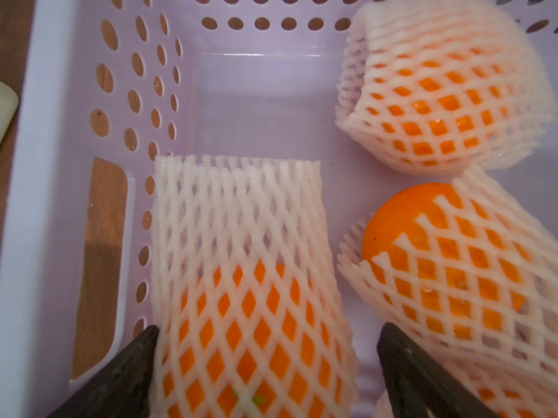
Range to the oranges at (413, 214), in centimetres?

about 9.8 centimetres

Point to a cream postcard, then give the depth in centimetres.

no cream postcard in this image

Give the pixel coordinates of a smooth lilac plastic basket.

(51, 180)

